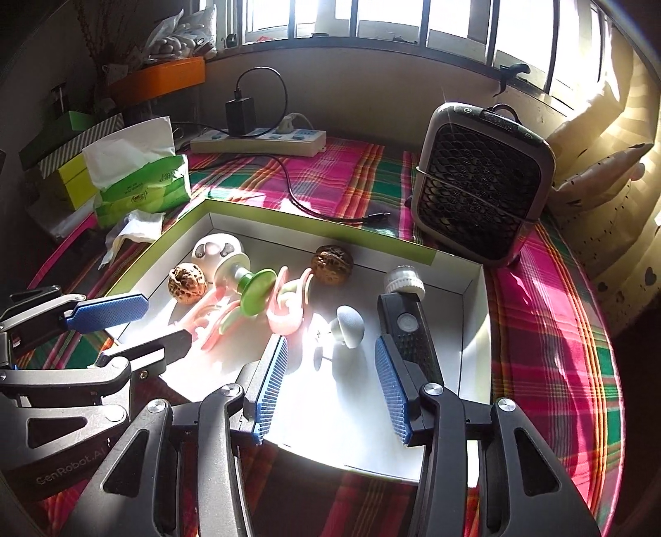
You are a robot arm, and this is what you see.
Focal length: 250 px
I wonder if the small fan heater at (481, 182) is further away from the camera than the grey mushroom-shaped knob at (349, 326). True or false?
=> True.
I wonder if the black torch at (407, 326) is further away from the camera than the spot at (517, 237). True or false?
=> False.
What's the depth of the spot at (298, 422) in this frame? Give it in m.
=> 0.121 metres.
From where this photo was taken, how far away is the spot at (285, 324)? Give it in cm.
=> 15.0 centimetres.
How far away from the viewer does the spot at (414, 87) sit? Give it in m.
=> 0.364 metres.
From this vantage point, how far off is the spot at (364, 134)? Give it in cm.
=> 45.9 centimetres.
